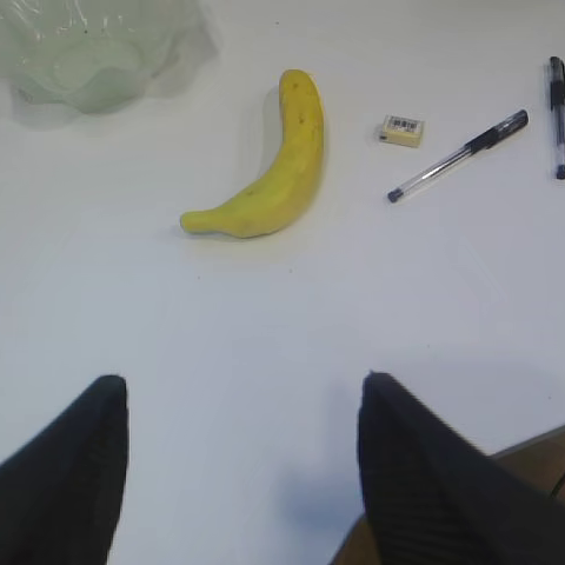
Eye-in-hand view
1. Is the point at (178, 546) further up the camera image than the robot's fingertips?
no
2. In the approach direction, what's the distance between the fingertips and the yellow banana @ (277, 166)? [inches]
12.8in
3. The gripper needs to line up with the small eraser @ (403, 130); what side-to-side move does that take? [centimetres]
13.5cm right
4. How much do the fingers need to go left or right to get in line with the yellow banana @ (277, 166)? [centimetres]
2.9cm right
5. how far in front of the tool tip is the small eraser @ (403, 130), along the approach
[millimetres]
385mm
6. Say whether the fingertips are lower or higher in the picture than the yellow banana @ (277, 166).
lower
